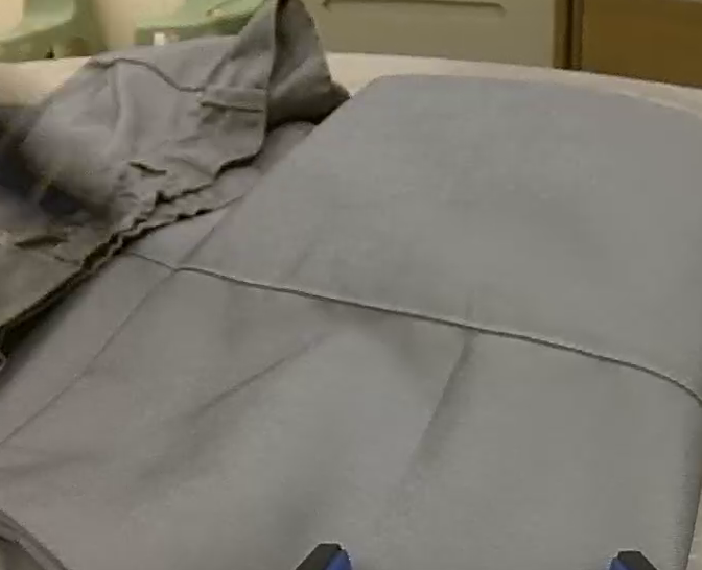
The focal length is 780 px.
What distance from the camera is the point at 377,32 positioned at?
158.0 cm

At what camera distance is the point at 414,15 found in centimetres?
152.4

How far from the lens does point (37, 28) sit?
215.3 centimetres

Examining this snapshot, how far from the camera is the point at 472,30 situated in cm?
147.5

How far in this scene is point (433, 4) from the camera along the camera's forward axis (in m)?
1.495

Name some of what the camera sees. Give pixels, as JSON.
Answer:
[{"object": "grey-blue garment", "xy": [466, 285]}]
